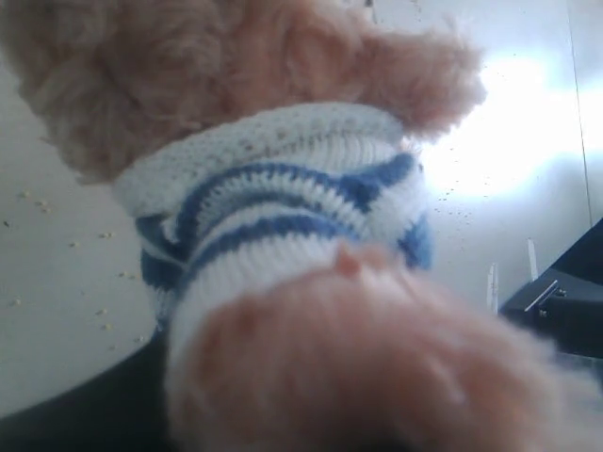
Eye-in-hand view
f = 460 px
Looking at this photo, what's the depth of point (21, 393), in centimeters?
About 18.2 cm
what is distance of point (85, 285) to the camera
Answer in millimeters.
About 201 mm
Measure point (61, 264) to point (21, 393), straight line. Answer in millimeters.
About 51 mm
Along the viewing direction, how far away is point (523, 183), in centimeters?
About 57.0 cm
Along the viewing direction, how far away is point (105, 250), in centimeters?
About 20.8 cm
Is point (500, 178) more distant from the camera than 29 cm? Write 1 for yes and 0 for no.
1
